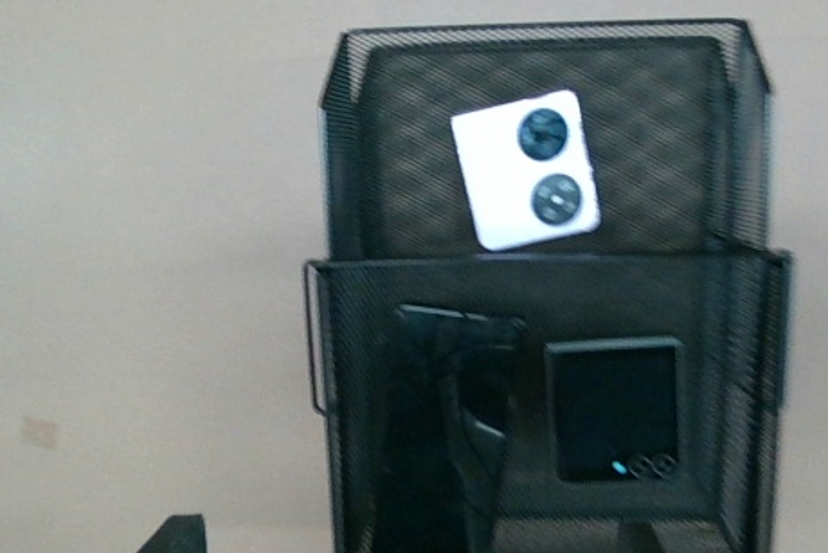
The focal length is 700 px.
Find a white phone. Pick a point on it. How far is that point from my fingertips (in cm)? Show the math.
Where the fingertips would meet: pixel (417, 534), depth ≈ 16.4 cm
White phone: pixel (526, 170), depth ≈ 42.2 cm
Ahead = object depth − fingertip depth = 42.2 − 16.4 = 25.8 cm
Right of the fingertips ≈ 4.9 cm
Down from the fingertips ≈ -12.6 cm
Distance = √(ahead² + right² + down²) = √(25.8² + 4.9² + (-12.6)²) = 29.1 cm
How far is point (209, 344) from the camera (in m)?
0.544
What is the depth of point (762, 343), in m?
0.387
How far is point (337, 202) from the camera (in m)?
0.405
